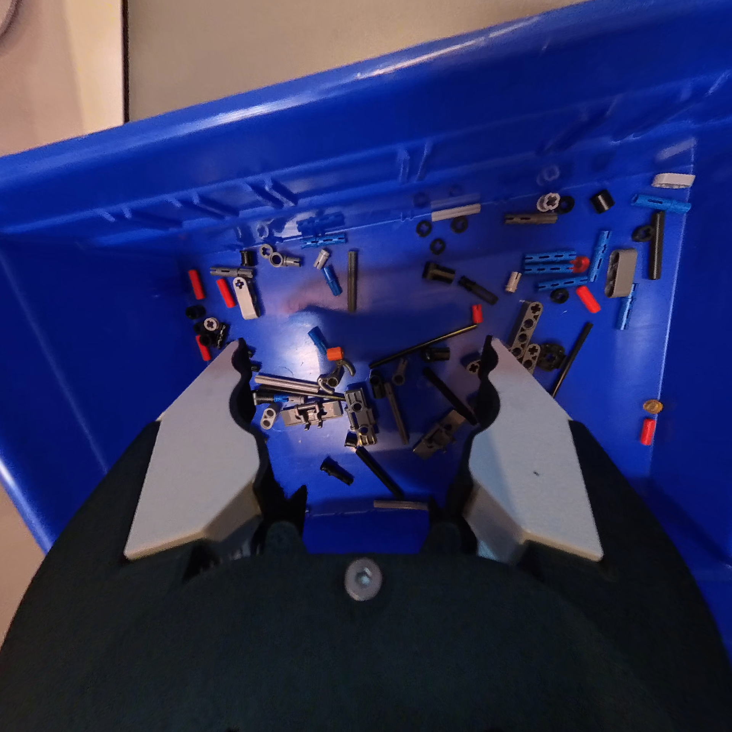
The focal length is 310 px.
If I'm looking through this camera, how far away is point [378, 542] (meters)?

0.194 meters.

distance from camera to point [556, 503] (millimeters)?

64 millimeters.

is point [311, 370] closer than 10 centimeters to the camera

No.

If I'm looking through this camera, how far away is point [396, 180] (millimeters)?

108 millimeters.

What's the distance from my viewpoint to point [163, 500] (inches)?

2.6 inches.

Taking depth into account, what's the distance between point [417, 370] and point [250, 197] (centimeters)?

12.1 centimeters.

